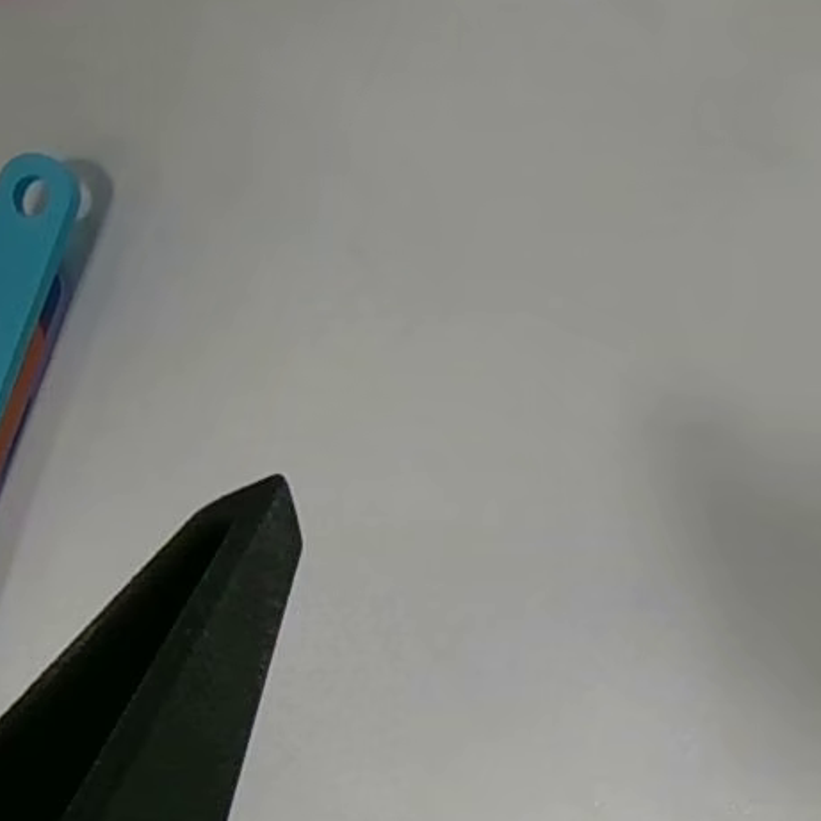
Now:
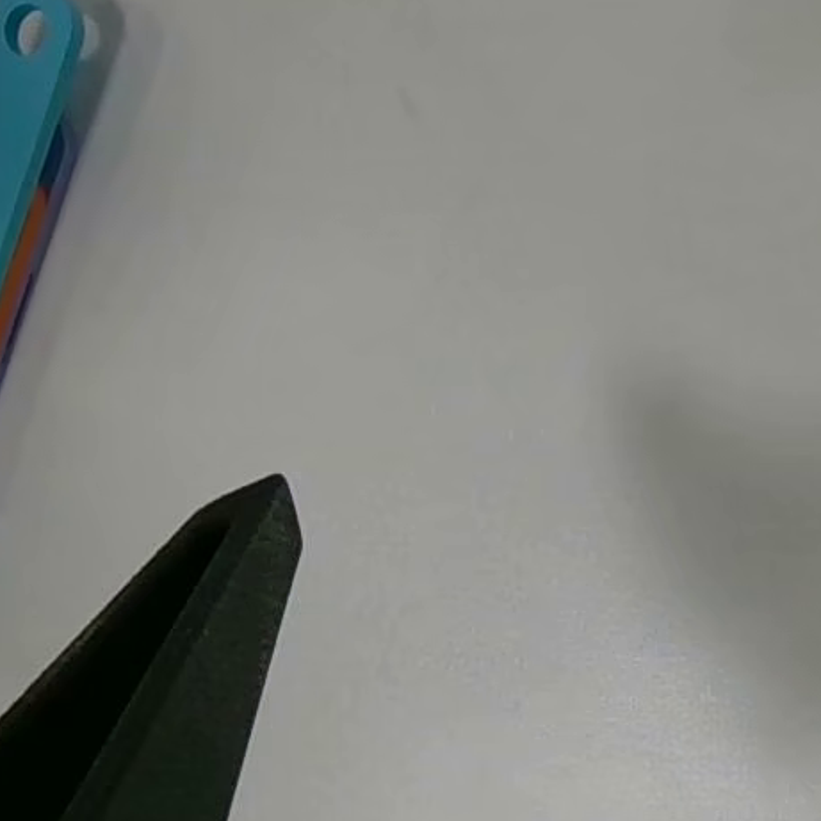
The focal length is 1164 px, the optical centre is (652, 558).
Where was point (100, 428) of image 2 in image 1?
[89, 528]
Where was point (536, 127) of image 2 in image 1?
[464, 268]
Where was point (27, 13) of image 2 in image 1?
[31, 182]
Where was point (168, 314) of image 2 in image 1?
[150, 429]
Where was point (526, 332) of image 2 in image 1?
[458, 435]
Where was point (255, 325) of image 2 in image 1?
[227, 436]
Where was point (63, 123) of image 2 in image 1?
[60, 272]
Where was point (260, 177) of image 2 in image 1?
[231, 313]
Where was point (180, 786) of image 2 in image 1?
on the gripper
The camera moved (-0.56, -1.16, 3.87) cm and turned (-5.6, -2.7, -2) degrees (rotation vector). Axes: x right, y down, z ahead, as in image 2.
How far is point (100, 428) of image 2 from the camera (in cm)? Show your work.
Match in image 1: (89, 528)
Lens distortion: small
With the camera's turn undone = (89, 528) rotated by (5.6, 2.7, 2) degrees = (154, 397)
Shift in x = 154 − 100 = 54 px
Pixels from centre = 154 − 652 = -498 px
Depth = (focal length × move right − pixels from centre × move ahead) / shift = (1164 × (-0.56) − (-498) × 3.87) / 54 = (-651.84 − (-1927.26)) / 54 = 1275.42 / 54 = 23.6 cm
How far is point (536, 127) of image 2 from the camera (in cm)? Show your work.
Match in image 1: (464, 268)
Lens distortion: small
With the camera's turn undone = (464, 268) rotated by (5.6, 2.7, 2) degrees = (528, 140)
Shift in y = 140 − 127 = 13 px
Pixels from centre = 140 − 558 = -418 px
Depth = (focal length × move down − pixels from centre × move ahead) / shift = (1164 × (-1.16) − (-418) × 3.87) / 13 = (-1350.24 − (-1617.66)) / 13 = 267.42 / 13 = 20.6 cm
